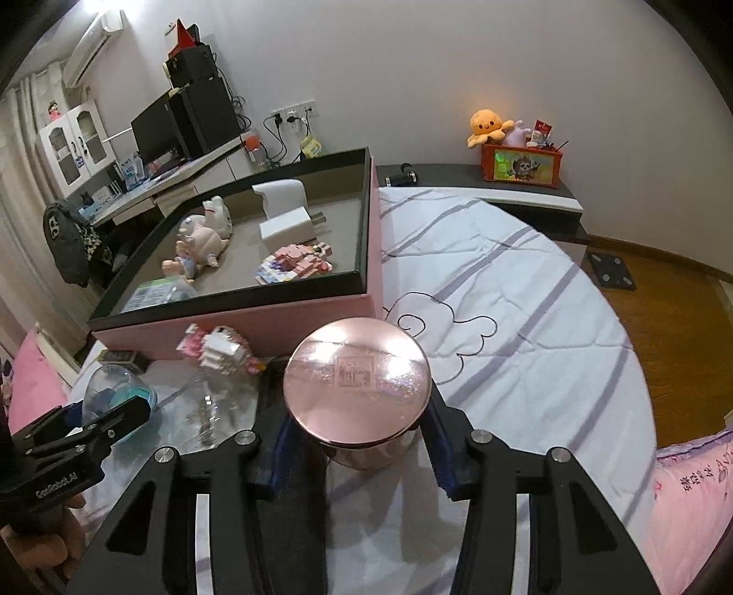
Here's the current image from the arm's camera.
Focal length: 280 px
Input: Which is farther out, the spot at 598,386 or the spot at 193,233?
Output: The spot at 193,233.
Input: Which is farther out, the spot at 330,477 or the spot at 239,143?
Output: The spot at 239,143.
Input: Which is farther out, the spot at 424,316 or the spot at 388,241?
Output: The spot at 388,241.
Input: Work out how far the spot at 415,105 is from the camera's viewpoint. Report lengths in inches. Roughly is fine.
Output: Approx. 37 in.
